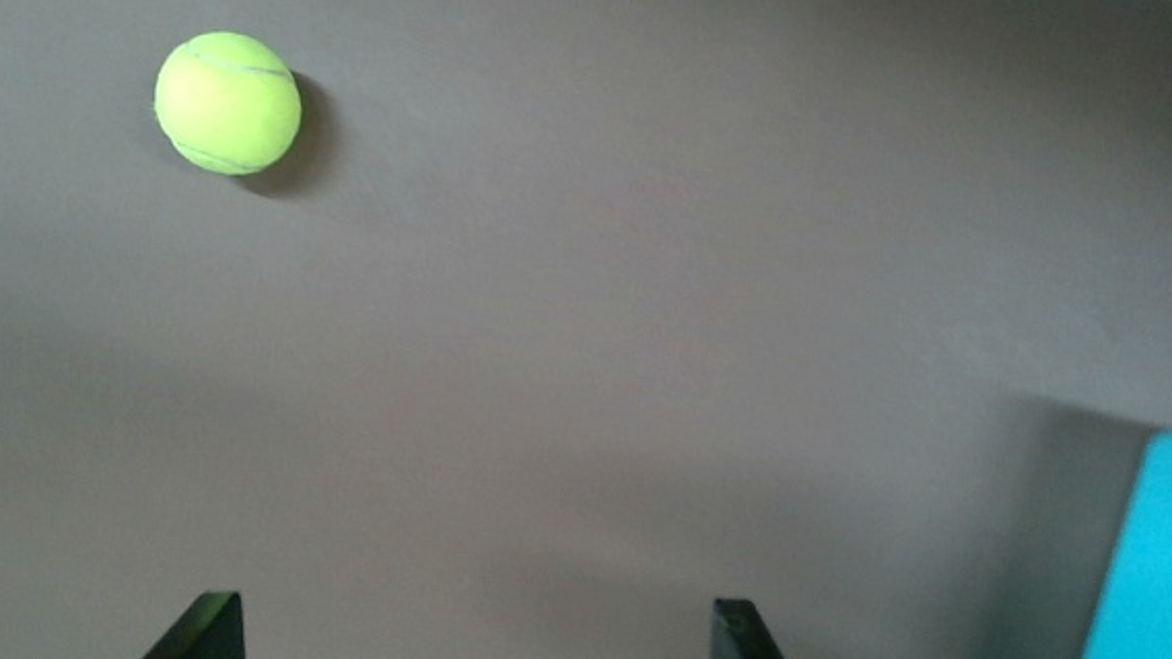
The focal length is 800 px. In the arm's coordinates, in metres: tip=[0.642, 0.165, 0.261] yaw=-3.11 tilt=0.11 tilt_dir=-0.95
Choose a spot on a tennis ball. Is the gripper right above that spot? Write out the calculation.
Tennis ball: at (227, 95)
Going straight down, the gripper lands at: (541, 429)
Offset right in the image: about -0.138 m
Offset up in the image: about 0.162 m
Image right, in the arm's axes = (cos(yaw), sin(yaw)) = (cos(-3.11), sin(-3.11)) = (-1.000, -0.032)
Image up, in the arm's axes = (-sin(yaw), cos(yaw)) = (0.032, -1.000)
Move = offset right * image right + offset up * image up = -0.138 * (-1.000, -0.032) + 0.162 * (0.032, -1.000) = (0.143, -0.158) m
New position = tip + move = (0.642, 0.165) + (0.143, -0.158) = (0.785, 0.007) m
Distance to move = sqrt(0.143^2 + (-0.158)^2) = 0.213 m
Lined up (within 0.02 m)? 0.213 >= 0.02, so no
